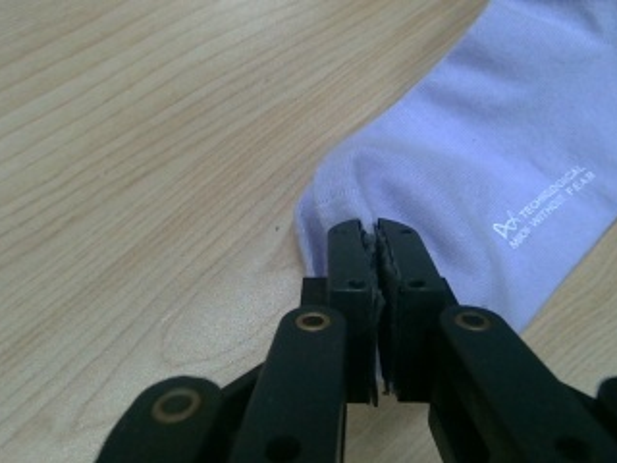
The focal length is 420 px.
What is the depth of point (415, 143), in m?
0.141
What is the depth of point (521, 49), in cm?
15.7
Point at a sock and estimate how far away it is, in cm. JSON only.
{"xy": [519, 147], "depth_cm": 15.2}
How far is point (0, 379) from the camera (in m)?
0.120
